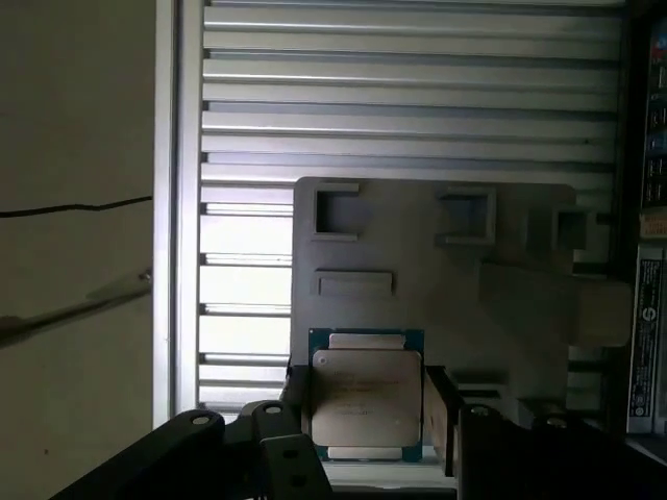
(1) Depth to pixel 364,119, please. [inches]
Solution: 12.5 in.
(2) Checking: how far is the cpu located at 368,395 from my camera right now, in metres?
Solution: 0.156 m.
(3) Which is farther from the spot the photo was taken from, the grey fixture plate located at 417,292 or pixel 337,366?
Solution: The grey fixture plate located at 417,292.
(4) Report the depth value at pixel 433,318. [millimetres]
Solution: 318 mm.
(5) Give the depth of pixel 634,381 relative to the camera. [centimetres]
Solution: 30.6 cm.
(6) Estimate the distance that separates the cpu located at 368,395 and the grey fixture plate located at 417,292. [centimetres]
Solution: 17.0 cm.
